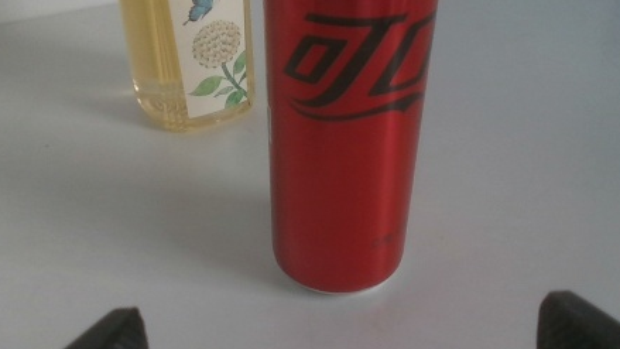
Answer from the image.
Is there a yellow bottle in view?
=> yes
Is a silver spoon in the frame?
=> no
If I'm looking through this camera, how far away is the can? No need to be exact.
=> 0.21 m
